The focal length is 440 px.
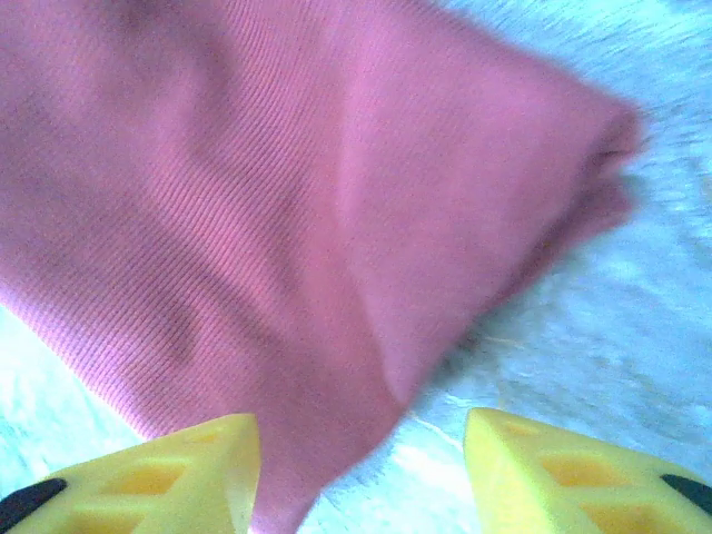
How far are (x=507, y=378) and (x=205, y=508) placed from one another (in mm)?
85

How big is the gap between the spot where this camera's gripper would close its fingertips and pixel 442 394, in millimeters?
44

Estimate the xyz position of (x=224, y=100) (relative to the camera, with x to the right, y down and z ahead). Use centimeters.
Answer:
(-4.5, -5.6, 14.5)

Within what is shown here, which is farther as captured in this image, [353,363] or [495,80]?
[353,363]

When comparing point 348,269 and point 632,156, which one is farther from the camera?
point 348,269

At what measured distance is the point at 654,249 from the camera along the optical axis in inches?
4.09

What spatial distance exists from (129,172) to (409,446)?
127 mm

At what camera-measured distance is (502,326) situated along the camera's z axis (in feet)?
0.399

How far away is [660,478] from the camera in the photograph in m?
0.062

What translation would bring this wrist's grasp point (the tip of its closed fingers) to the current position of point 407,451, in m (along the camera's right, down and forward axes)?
(0.015, 0.022, 0.042)

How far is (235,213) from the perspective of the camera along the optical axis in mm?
136

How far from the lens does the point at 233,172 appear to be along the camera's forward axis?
0.456 feet

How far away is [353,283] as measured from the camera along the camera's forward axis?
0.438 feet

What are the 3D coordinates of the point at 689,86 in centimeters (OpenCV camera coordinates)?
(7.8, -4.3, 10.1)

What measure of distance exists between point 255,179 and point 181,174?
0.023 m

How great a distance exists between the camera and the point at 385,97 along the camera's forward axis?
0.117 m

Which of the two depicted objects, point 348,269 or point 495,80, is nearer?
point 495,80

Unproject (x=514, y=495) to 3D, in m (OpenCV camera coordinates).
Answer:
(0.024, 0.035, 0.067)

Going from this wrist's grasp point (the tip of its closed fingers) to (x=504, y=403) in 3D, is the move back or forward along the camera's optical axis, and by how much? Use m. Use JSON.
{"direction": "forward", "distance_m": 0.027}

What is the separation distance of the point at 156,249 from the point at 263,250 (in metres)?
0.033

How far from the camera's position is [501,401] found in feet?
0.398

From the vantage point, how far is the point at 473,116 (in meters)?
0.106

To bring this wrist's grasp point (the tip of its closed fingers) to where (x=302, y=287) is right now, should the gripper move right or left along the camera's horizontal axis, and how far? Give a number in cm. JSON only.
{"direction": "left", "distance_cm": 1.9}

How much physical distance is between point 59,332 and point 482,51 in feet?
0.464

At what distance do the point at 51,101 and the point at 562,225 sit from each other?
17.7 cm
